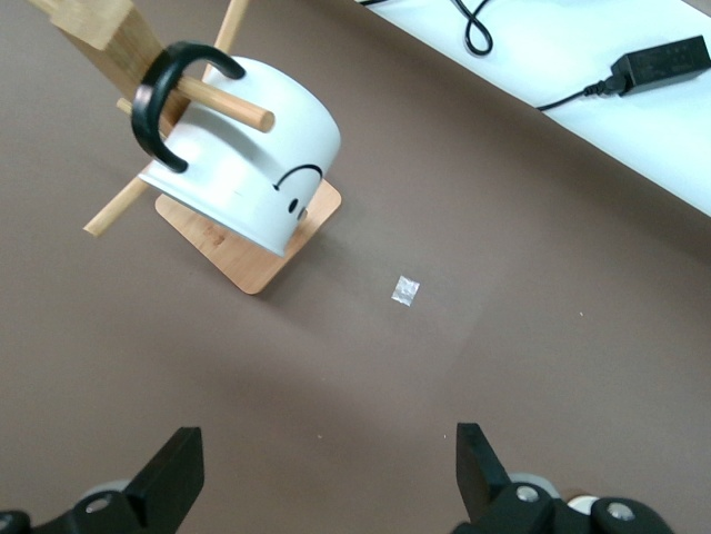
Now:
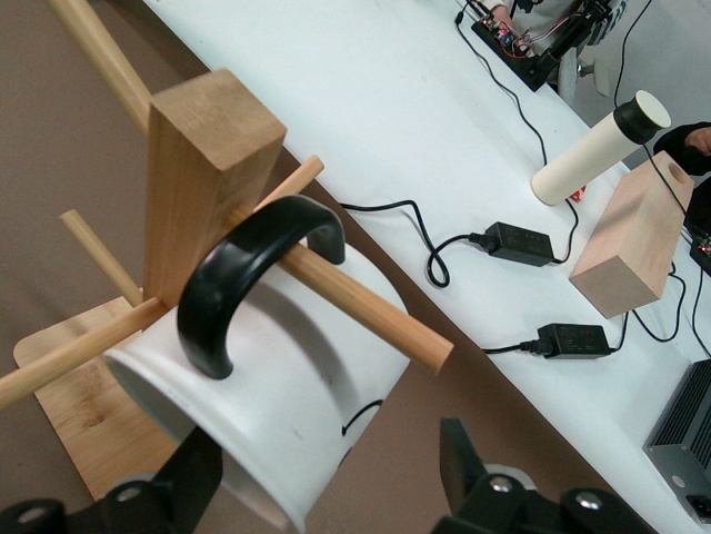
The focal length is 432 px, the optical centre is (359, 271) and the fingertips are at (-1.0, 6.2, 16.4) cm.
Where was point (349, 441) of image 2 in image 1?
[287, 194]
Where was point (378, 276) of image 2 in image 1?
[280, 78]
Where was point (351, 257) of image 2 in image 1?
[253, 70]
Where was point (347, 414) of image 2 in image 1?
[274, 177]
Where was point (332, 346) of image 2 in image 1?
[247, 136]
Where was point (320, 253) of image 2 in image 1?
[224, 74]
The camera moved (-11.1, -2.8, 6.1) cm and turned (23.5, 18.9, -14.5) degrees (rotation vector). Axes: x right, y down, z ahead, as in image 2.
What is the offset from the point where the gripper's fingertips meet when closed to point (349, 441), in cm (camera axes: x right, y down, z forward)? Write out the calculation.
In image 1: (287, 194)
Lens distortion: small
With the camera's turn undone = (287, 194) rotated by (-23.5, -18.9, 14.5) degrees = (126, 337)
Disparity in x = 126 - 349 = -223 px
Pixels from centre = 126 - 359 = -233 px
Depth = (focal length * move right - pixels from centre * move ahead) / disparity = (432 * (-11.1) - (-233) * 6.1) / (-223) = (-4795.2 - (-1421.3)) / (-223) = -3373.9 / (-223) = 15.1 cm
Right of the camera = (x - centre x) * depth / focal length = (349 - 359) * 15.1 / 432 = -0.3 cm
Down from the camera = (y - centre y) * depth / focal length = (441 - 271) * 15.1 / 432 = 5.9 cm
From the fingertips = (right, down, depth) - fingertips = (-0.3, 5.9, 15.1) - (-1.0, 6.2, 16.4) = (0.7, -0.3, -1.3) cm
Would closing now pinch that exact spot? yes
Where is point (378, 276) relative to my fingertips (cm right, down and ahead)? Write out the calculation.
In image 1: (280, 78)
Lens distortion: small
With the camera's turn undone = (280, 78) rotated by (-23.5, -18.9, 14.5) degrees = (165, 226)
Disparity in x = 165 - 378 = -213 px
Pixels from centre = 165 - 359 = -194 px
Depth = (focal length * move right - pixels from centre * move ahead) / disparity = (432 * (-11.1) - (-194) * 6.1) / (-213) = (-4795.2 - (-1183.4)) / (-213) = -3611.8 / (-213) = 17.0 cm
Right of the camera = (x - centre x) * depth / focal length = (378 - 359) * 17.0 / 432 = 0.7 cm
Down from the camera = (y - centre y) * depth / focal length = (276 - 271) * 17.0 / 432 = 0.2 cm
From the fingertips = (right, down, depth) - fingertips = (0.7, 0.2, 17.0) - (-1.0, 6.2, 16.4) = (1.7, -6.0, 0.6) cm
Would closing now pinch that exact spot? no
